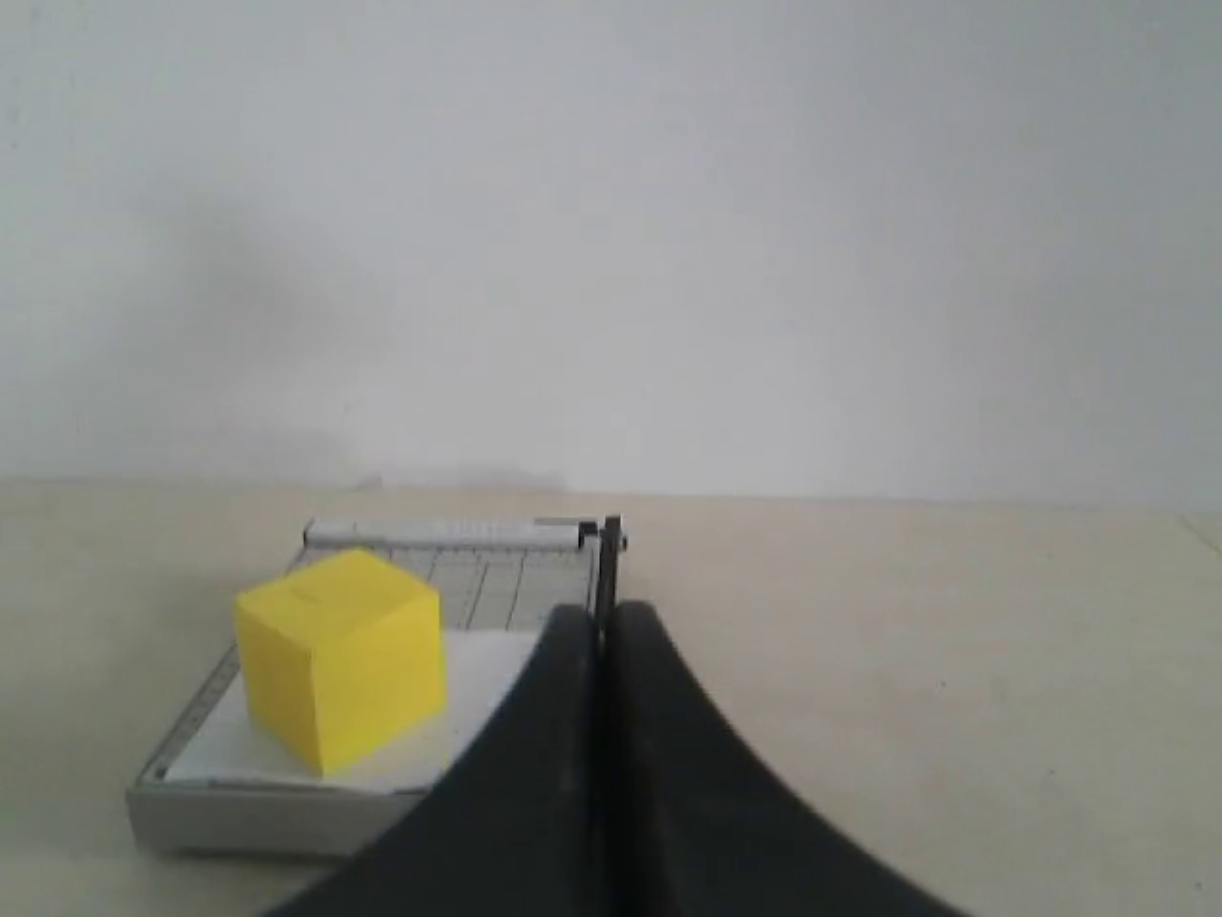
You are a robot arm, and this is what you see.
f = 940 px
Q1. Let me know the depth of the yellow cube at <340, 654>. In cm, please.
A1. 37.0 cm

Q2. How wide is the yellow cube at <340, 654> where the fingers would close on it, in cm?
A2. 8.9 cm

